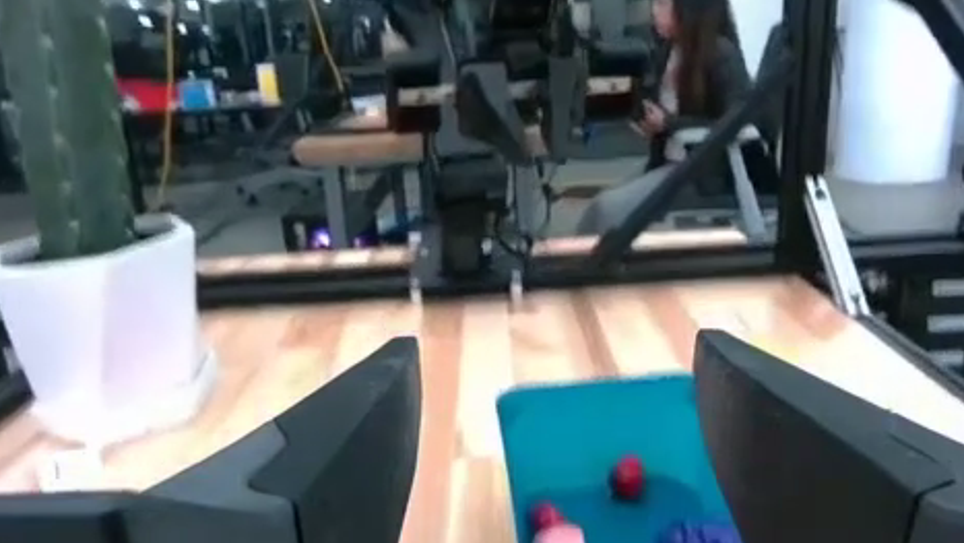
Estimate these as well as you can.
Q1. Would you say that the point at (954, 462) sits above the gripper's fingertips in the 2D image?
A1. No.

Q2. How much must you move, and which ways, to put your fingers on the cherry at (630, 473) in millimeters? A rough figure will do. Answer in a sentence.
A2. Head 71 mm to the right, 207 mm down and 231 mm forward.

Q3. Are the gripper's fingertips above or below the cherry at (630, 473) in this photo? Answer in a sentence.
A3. The gripper's fingertips appear above the cherry at (630, 473) in the photo.

